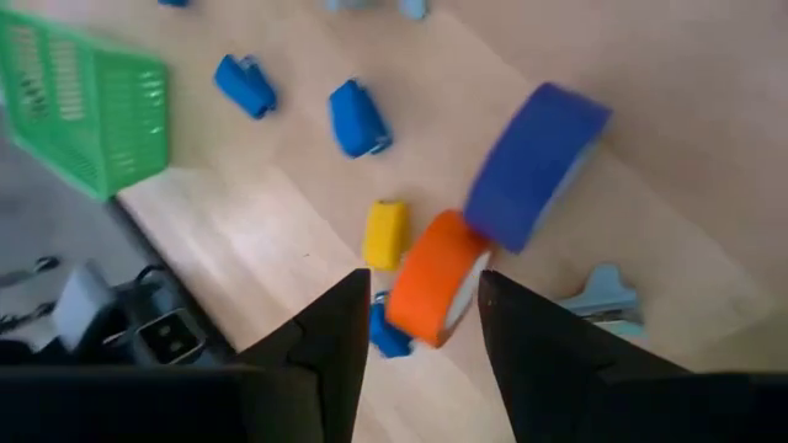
Suppose a robot must pull the blue tape roll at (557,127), not push it, so it lines up with the image centre. Which side of the blue tape roll should the gripper hold, left or right? Format: JSON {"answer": "left"}
To measure how far the blue tape roll is from the gripper, holding the tape's zero end at the blue tape roll, which way would the tape run as seen from the camera, left or right? Format: JSON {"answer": "left"}
